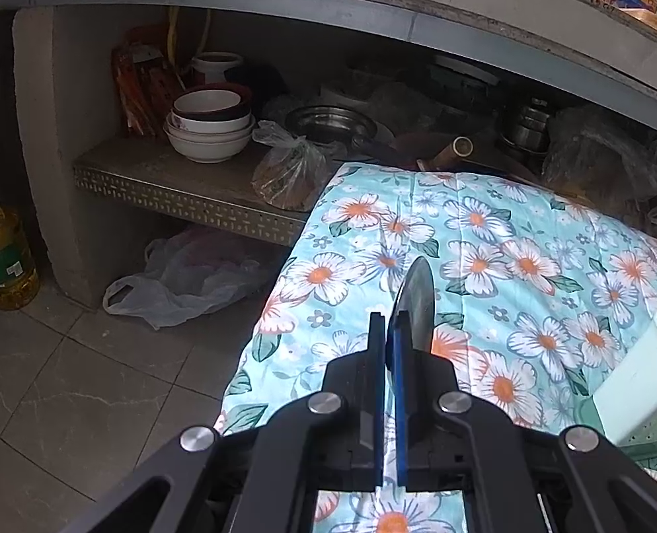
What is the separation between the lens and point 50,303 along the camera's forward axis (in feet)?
2.79

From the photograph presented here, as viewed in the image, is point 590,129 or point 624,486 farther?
point 590,129

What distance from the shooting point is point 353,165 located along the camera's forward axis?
0.53 meters

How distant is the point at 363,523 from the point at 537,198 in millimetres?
412

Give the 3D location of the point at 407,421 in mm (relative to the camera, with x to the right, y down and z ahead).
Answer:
(15, 33, 79)

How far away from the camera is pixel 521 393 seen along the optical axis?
0.813 feet

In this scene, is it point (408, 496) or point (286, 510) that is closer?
point (286, 510)

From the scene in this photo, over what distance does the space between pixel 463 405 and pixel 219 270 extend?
36.22 inches

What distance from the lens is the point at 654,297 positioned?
348 mm

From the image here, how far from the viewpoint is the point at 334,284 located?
33.7 cm

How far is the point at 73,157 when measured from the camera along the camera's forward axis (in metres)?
0.66

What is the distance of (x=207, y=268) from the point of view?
0.95 metres

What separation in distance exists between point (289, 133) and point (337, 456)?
610 millimetres

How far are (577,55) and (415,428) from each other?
17.04 inches

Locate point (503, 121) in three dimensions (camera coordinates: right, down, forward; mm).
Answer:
(406, -338, 845)

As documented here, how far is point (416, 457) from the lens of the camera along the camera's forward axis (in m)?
0.07

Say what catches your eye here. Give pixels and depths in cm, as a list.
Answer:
- metal utensil [415, 297]: 13.9 cm
- floral cloth [519, 267]: 36.9 cm

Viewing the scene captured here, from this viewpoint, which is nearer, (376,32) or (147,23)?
(376,32)
